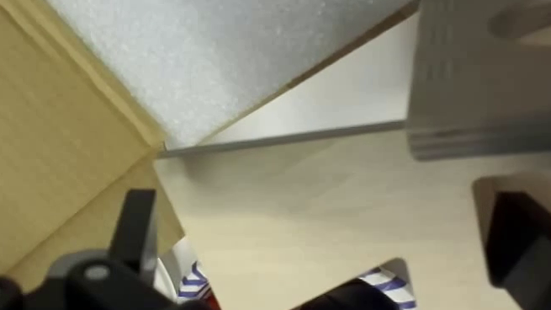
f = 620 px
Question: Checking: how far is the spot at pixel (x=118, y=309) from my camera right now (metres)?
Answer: 0.101 metres

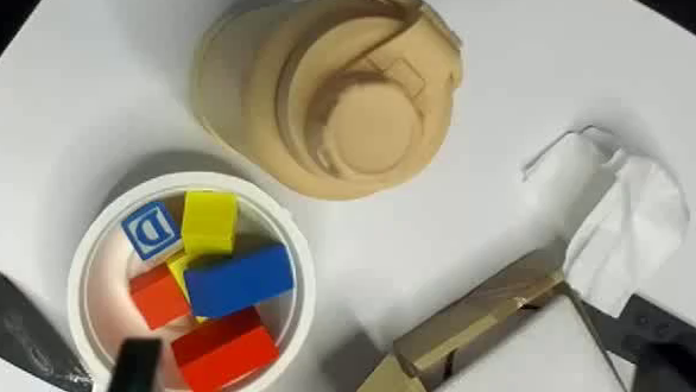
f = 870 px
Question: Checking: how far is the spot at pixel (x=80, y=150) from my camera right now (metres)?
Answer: 0.551 metres

